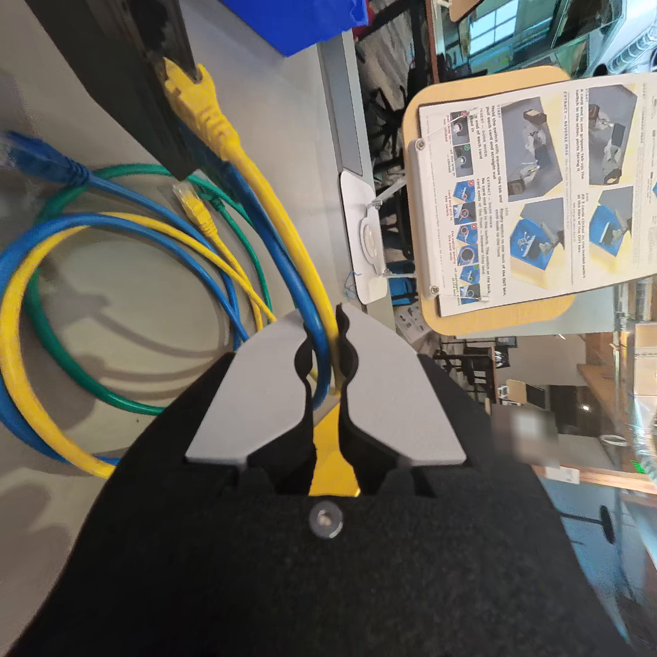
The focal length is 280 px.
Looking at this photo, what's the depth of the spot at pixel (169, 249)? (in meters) About 0.202 m from the camera.
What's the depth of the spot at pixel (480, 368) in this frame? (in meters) Depth: 4.313 m.
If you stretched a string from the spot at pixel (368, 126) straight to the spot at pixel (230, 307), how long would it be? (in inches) Looks like 117.6 in.
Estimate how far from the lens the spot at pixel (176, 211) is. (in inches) It's about 8.2 in away.
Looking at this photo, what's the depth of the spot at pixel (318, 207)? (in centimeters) Its depth is about 38.9 cm.
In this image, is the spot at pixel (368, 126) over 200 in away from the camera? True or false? False.
